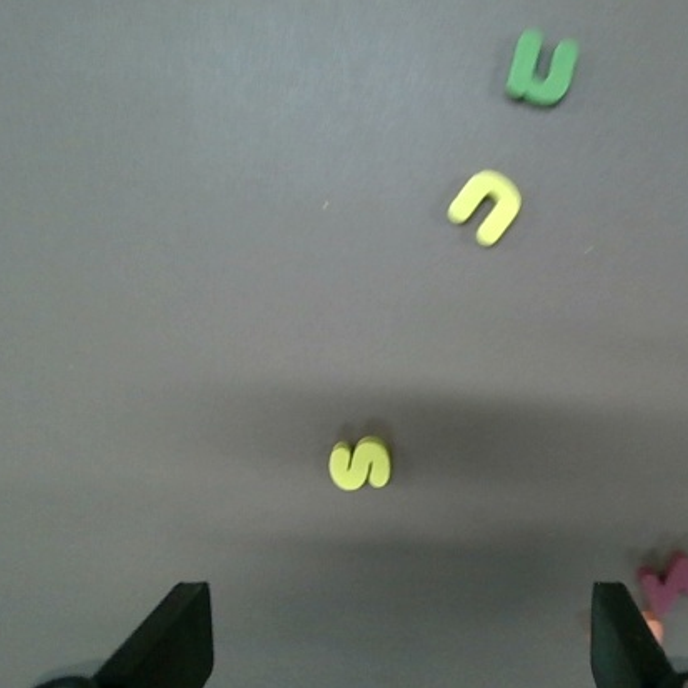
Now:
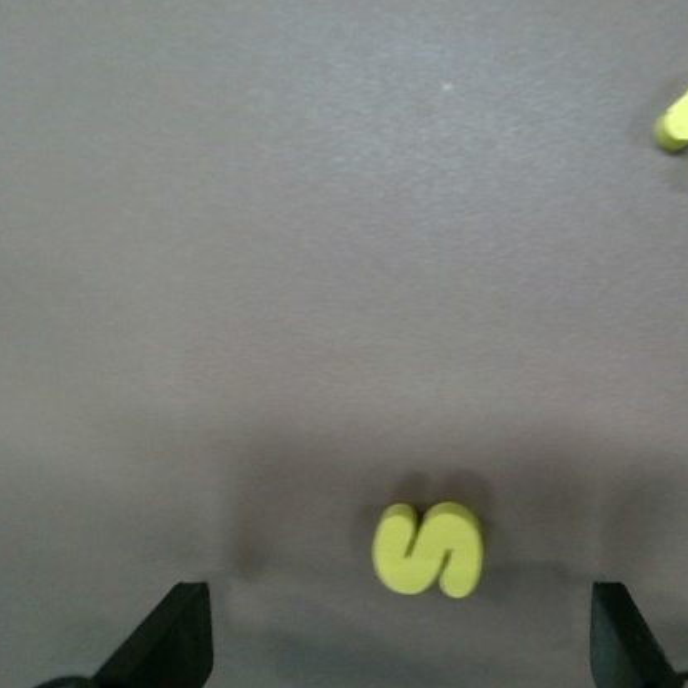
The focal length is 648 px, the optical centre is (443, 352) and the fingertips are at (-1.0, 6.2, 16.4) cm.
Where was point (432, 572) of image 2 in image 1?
[363, 475]
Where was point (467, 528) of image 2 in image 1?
[380, 448]
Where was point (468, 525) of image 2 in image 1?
[380, 446]
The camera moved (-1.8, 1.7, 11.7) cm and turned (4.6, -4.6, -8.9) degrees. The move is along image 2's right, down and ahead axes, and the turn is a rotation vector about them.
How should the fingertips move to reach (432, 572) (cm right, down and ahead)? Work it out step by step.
In image 1: (363, 475)
Lens distortion: small
Corrected for the turn = (363, 475) rotated by (-4.6, 4.6, 8.9) degrees = (392, 518)
Disparity in y = 518 - 572 = -54 px
Pixels from centre = 518 - 352 = 166 px
Depth = (focal length * move down - pixels from centre * move ahead) / disparity = (648 * 1.7 - 166 * 11.7) / (-54) = (1101.6 - 1942.2) / (-54) = -840.6 / (-54) = 15.6 cm
Right of the camera = (x - centre x) * depth / focal length = (432 - 443) * 15.6 / 648 = -0.3 cm
Down from the camera = (y - centre y) * depth / focal length = (572 - 352) * 15.6 / 648 = 5.3 cm
From the fingertips = (right, down, depth) - fingertips = (-0.3, 5.3, 15.6) - (-1.0, 6.2, 16.4) = (0.7, -0.9, -0.8) cm
If I closed now, would that point be between the fingertips? yes
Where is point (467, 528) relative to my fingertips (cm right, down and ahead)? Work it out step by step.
In image 1: (380, 448)
Lens distortion: small
Corrected for the turn = (380, 448) rotated by (-4.6, 4.6, 8.9) degrees = (413, 494)
Disparity in x = 413 - 467 = -54 px
Pixels from centre = 413 - 443 = -30 px
Depth = (focal length * move right - pixels from centre * move ahead) / disparity = (648 * (-1.8) - (-30) * 11.7) / (-54) = (-1166.4 - (-351)) / (-54) = -815.4 / (-54) = 15.1 cm
Right of the camera = (x - centre x) * depth / focal length = (467 - 443) * 15.1 / 648 = 0.6 cm
Down from the camera = (y - centre y) * depth / focal length = (528 - 352) * 15.1 / 648 = 4.1 cm
From the fingertips = (right, down, depth) - fingertips = (0.6, 4.1, 15.1) - (-1.0, 6.2, 16.4) = (1.6, -2.1, -1.3) cm
If I closed now, would that point be between the fingertips? no
